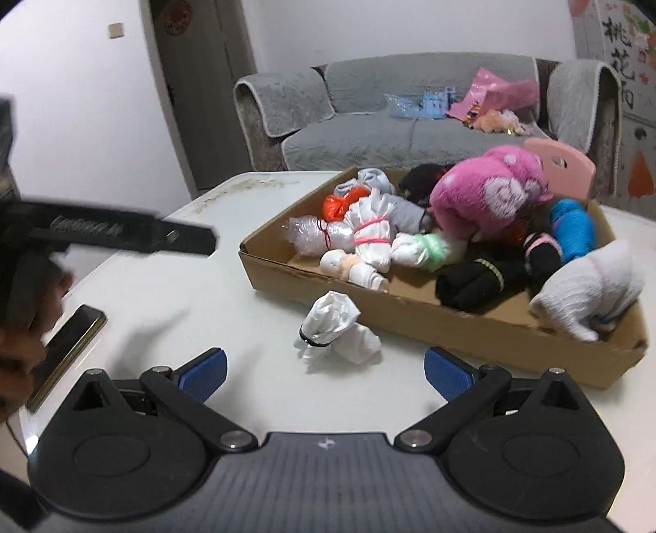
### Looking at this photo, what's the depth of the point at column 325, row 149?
around 117 centimetres

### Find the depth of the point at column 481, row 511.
around 3 centimetres

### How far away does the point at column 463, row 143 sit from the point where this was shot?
around 91 centimetres

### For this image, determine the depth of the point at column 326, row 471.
around 5 centimetres

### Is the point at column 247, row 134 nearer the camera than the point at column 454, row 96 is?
no

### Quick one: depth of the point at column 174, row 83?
around 185 centimetres

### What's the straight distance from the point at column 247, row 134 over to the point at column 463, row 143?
around 99 centimetres

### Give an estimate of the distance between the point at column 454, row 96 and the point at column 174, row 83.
around 208 centimetres

